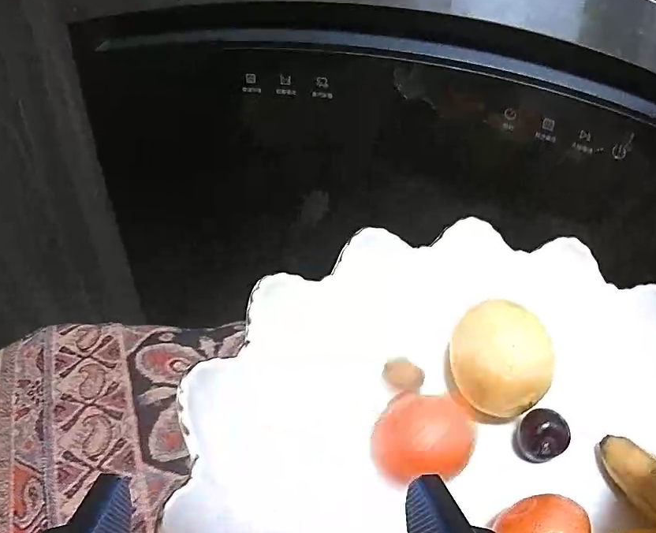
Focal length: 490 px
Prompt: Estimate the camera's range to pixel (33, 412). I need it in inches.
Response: around 9.4 in

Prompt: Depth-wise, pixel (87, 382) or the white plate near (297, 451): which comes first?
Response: the white plate near (297, 451)

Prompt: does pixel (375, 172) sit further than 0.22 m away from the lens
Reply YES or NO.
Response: YES

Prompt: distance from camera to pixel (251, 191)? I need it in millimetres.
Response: around 419 mm

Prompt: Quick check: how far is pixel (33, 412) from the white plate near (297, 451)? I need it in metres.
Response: around 0.165 m

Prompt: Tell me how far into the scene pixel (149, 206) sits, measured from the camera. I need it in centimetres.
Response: around 46.2 cm

